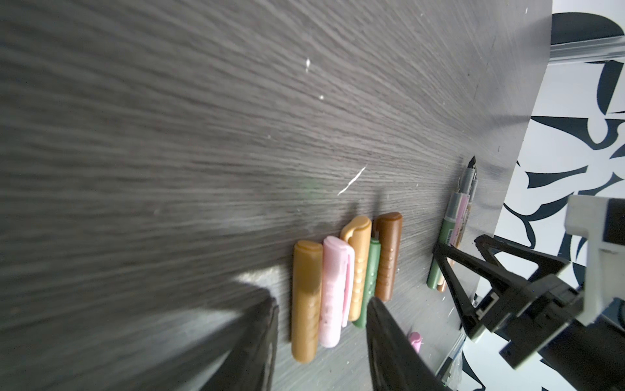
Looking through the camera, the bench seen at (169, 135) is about 58 mm away.
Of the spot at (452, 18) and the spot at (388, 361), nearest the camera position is the spot at (388, 361).
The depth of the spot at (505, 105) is 325 mm.
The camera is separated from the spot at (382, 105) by 118 mm.
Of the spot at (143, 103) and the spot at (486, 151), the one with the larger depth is the spot at (486, 151).
